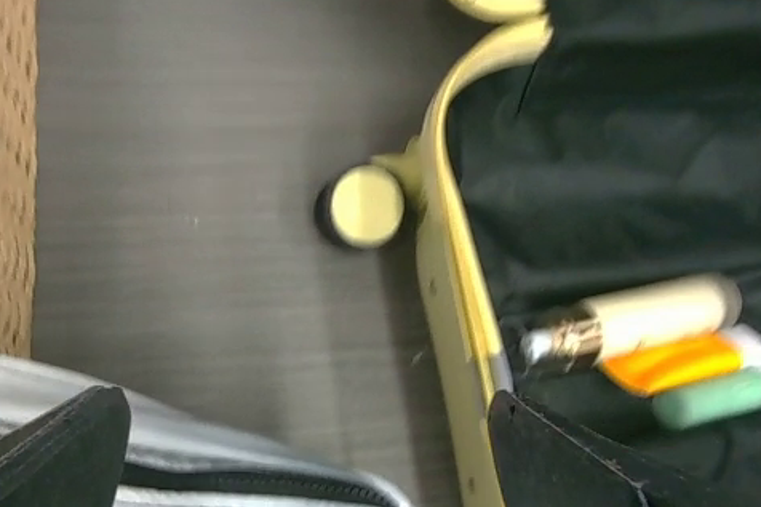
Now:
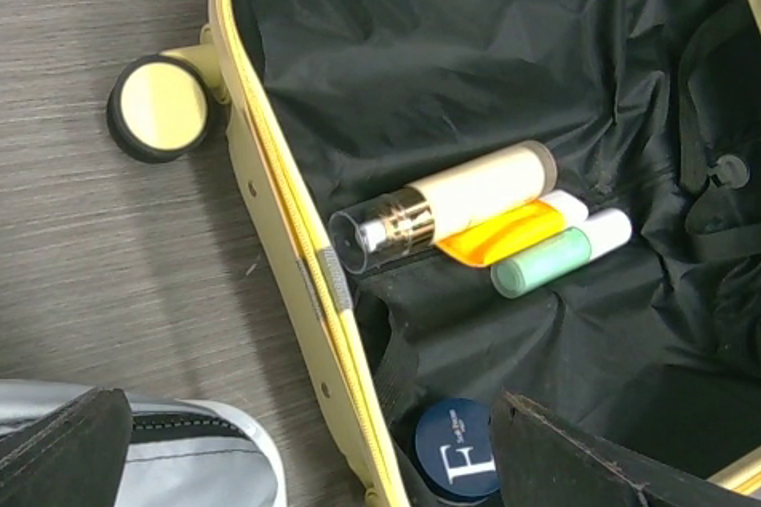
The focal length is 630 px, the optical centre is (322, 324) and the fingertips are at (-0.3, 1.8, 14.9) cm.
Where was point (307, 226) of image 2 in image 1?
[483, 324]
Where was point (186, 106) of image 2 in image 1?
[385, 205]
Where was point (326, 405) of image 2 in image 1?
[470, 500]
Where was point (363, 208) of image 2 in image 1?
[533, 317]
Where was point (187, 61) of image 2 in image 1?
[393, 168]
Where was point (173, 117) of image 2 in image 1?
[373, 214]
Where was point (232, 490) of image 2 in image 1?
out of view
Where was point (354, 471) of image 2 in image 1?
out of view
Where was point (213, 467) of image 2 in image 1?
out of view
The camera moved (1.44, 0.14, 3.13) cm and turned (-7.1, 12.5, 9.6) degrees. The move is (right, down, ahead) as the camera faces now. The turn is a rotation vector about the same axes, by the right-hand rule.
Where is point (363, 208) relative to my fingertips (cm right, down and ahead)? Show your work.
In image 1: (533, 317)
Lens distortion: small, but the point shifts too little to triangulate reliably
Depth ≈ 39.4 cm
Right of the camera = (x - centre x) × depth / focal length = (363 - 322) × 39.4 / 630 = 2.6 cm
Down from the camera = (y - centre y) × depth / focal length = (208 - 324) × 39.4 / 630 = -7.3 cm
Offset = (right, down, depth) - fingertips = (2.6, -7.3, 39.4) - (-0.3, 1.8, 14.9) = (2.9, -9.1, 24.5) cm
Between the fingers? no
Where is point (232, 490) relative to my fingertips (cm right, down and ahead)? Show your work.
In image 1: out of view, so can't triangulate
Depth ≈ 21.8 cm
Right of the camera = (x - centre x) × depth / focal length = (232 - 322) × 21.8 / 630 = -3.1 cm
Down from the camera = (y - centre y) × depth / focal length = (490 - 324) × 21.8 / 630 = 5.7 cm
Offset = (right, down, depth) - fingertips = (-3.1, 5.7, 21.8) - (-0.3, 1.8, 14.9) = (-2.8, 3.9, 6.9) cm
Between the fingers? no
